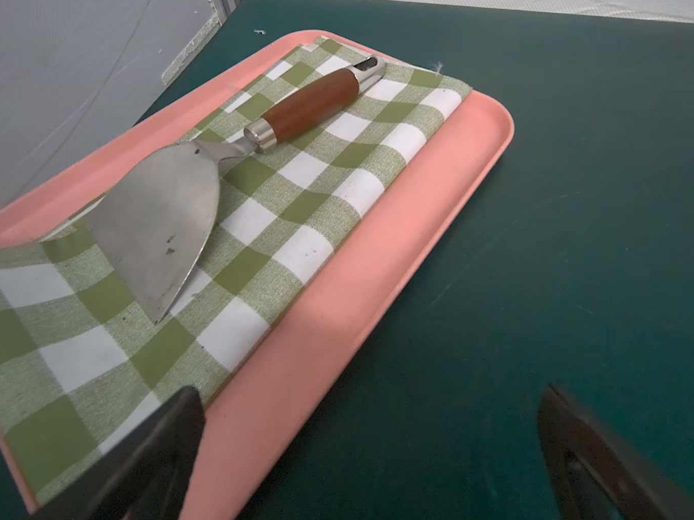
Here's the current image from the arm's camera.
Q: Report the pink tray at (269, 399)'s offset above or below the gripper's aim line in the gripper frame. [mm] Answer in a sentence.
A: The TCP, moving up or down in the gripper frame to center on the pink tray at (269, 399), needs to go 39 mm down.
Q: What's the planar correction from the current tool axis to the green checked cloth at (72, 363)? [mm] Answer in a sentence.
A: The in-plane displacement from the gripper axis to the green checked cloth at (72, 363) amounts to 126 mm to the left and 29 mm down.
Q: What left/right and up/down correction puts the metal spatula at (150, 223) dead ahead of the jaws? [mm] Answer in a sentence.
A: In the wrist camera view, aligning the jaws with the metal spatula at (150, 223) takes a move of 114 mm to the left and 5 mm up.
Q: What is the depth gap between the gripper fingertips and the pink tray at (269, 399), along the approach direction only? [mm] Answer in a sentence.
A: Projected onto the approach axis, the distance from the fingertips to the pink tray at (269, 399) comes to 33 mm.
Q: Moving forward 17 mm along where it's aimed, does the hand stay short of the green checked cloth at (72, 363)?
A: Yes.
